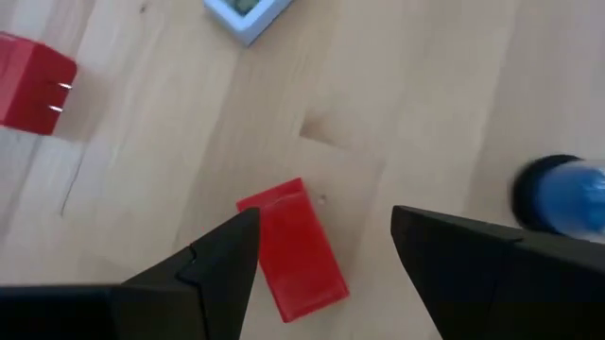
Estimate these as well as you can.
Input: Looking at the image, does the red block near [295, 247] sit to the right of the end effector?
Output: no
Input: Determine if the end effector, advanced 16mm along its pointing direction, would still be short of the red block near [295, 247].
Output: yes
